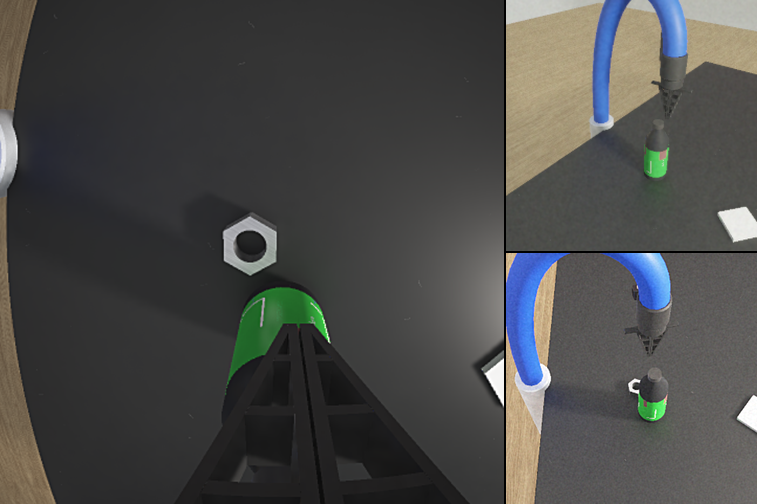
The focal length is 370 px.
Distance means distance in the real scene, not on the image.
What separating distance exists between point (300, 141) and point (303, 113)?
0.85 inches

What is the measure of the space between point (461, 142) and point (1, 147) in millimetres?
387

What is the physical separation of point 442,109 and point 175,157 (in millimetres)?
215

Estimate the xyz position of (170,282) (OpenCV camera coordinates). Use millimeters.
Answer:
(-68, 25, 300)

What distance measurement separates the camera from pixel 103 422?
0.353 meters

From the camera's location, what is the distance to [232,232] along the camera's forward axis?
0.866 ft

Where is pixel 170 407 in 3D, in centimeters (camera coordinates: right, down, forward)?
(-8.3, 15.5, 33.7)

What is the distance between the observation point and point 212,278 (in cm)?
29.6

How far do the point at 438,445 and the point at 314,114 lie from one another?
368 mm

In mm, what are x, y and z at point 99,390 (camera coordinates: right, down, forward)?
(-159, 142, 339)

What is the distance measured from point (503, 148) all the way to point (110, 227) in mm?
340

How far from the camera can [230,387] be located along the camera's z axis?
183 millimetres

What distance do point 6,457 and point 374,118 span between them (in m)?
2.316

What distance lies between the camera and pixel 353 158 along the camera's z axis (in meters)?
0.263

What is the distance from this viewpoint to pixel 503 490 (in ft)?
1.185

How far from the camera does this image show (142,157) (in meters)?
0.274

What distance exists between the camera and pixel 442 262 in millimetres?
279

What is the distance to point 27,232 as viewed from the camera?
29.8cm
